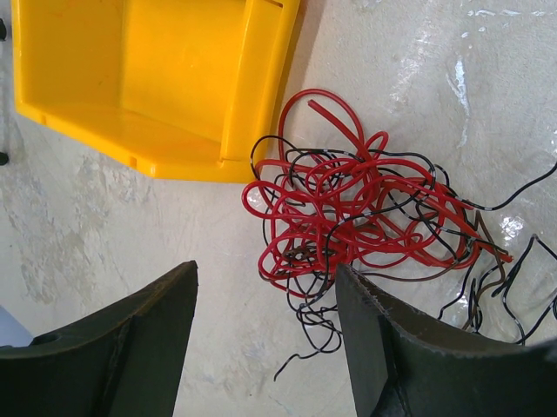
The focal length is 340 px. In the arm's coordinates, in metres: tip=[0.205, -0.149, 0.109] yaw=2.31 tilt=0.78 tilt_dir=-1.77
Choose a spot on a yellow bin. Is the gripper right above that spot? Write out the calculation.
Yellow bin: pixel (165, 84)
Where the gripper would land: (306, 241)
Offset right in the picture ≈ -0.151 m
Offset up in the picture ≈ 0.093 m
Picture right, in the arm's axes = (cos(yaw), sin(yaw)) = (cos(2.31), sin(2.31)) = (-0.674, 0.739)
Picture up, in the arm's axes = (-sin(yaw), cos(yaw)) = (-0.739, -0.674)
Move = offset right * picture right + offset up * picture up = -0.151 * (-0.674, 0.739) + 0.093 * (-0.739, -0.674) = (0.033, -0.174) m
Target = tip + move = (0.205, -0.149) + (0.033, -0.174) = (0.238, -0.323) m
Length of the move = sqrt(0.033^2 + (-0.174)^2) = 0.177 m
Lined up (within 0.02 m)? 0.177 >= 0.02, so no
